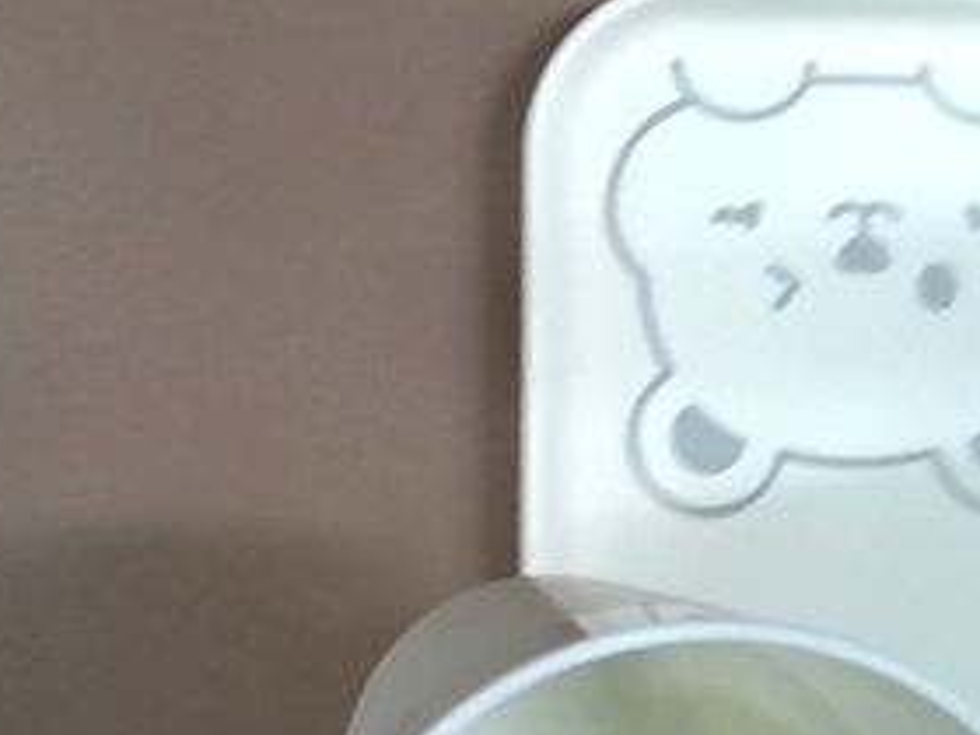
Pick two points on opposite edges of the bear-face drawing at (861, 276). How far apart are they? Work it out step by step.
Physical size: about 7.7 cm
Edge pixels: (861, 75), (861, 463)
Apparent size = 463 - 75 = 388 px
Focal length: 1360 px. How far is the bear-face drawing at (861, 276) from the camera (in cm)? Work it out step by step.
Depth = focal length * physical size / apparent size = 1360 * 7.7 / 388 = 27.0 cm
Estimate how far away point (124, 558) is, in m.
0.268
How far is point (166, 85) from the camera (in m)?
0.263
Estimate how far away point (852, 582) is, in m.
0.275
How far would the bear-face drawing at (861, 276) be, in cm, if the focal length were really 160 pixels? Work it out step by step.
Depth = focal length * physical size / apparent size = 160 * 7.7 / 388 = 3.2 cm
